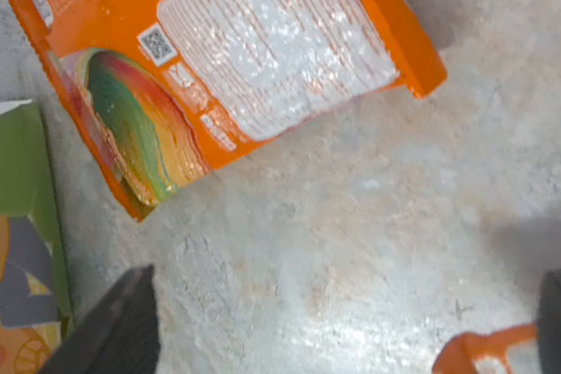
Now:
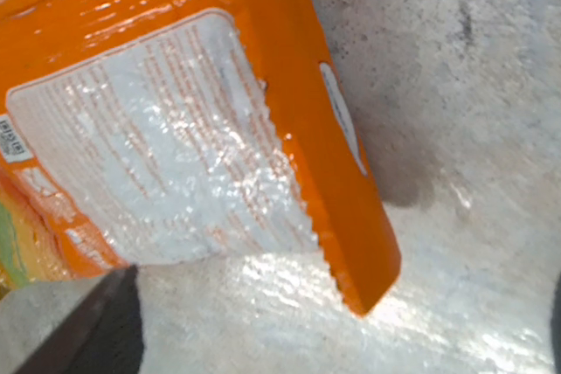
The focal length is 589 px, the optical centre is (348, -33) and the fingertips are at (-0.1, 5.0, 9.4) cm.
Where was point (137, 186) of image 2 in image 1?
[253, 58]
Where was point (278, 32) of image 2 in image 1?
out of view
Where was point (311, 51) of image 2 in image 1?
out of view
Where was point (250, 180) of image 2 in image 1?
[335, 31]
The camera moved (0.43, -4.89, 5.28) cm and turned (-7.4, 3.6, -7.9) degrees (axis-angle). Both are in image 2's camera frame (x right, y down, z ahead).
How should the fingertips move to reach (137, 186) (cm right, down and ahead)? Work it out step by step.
In image 1: (253, 58)
Lens distortion: small
Corrected for the turn = (253, 58) rotated by (7.4, -3.6, 7.9) degrees = (209, -34)
Disparity in y = -34 − 186 = -220 px
Pixels from centre = -34 − (-33) = -1 px
Depth = (focal length × move down − pixels from centre × move ahead) ÷ disparity = (589 × (-4.89) − (-1) × 5.28) ÷ (-220) = (-2880.21 − (-5.28)) ÷ (-220) = -2874.93 ÷ (-220) = 13.1 cm
Right of the camera ≈ -4.6 cm
Down from the camera ≈ 4.5 cm
From the fingertips = (right, down, depth) − fingertips = (-4.6, 4.5, 13.1) − (-0.1, 5.0, 9.4) = (-4.5, -0.5, 3.7) cm
Would closing now pinch that exact spot? no
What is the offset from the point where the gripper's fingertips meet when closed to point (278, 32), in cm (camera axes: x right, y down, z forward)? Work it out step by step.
In image 1: out of view, so can't triangulate
Depth ≈ 11.5 cm
Right of the camera = (x − centre x) × depth ÷ focal length = (278 − 348) × 11.5 ÷ 589 = -1.4 cm
Down from the camera = (y − centre y) × depth ÷ focal length = (32 − (-33)) × 11.5 ÷ 589 = 1.3 cm
From the fingertips = (right, down, depth) − fingertips = (-1.4, 1.3, 11.5) − (-0.1, 5.0, 9.4) = (-1.3, -3.7, 2.1) cm
Would closing now pinch that exact spot? no
